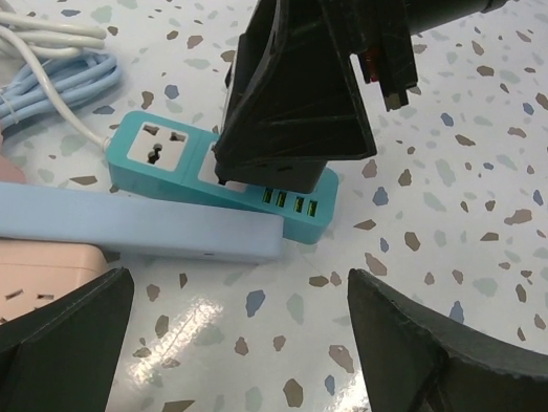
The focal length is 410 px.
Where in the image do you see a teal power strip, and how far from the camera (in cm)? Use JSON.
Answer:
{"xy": [166, 153], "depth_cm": 27.5}

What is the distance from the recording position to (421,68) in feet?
1.366

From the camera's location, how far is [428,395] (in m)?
0.080

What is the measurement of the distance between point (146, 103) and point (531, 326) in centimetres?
34.1

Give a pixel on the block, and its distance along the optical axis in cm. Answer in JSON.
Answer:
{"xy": [274, 170], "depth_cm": 21.9}

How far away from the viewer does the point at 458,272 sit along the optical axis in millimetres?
311

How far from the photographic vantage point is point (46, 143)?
295 millimetres

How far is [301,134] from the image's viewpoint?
7.50 inches

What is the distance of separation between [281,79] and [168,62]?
22.3 centimetres

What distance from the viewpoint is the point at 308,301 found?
0.911ft

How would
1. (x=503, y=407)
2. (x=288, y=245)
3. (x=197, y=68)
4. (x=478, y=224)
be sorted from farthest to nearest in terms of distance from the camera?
(x=197, y=68), (x=478, y=224), (x=288, y=245), (x=503, y=407)

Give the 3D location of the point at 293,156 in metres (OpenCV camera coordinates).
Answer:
(0.009, -0.024, 0.199)

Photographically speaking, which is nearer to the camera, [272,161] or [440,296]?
[272,161]

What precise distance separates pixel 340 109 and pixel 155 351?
0.580 ft

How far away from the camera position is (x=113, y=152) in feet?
0.875

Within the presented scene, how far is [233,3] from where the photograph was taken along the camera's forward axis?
408mm

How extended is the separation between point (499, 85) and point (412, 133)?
136 millimetres

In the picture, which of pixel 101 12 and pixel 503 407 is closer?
pixel 503 407

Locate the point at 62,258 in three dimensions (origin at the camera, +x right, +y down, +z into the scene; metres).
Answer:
(-0.107, 0.027, 0.202)
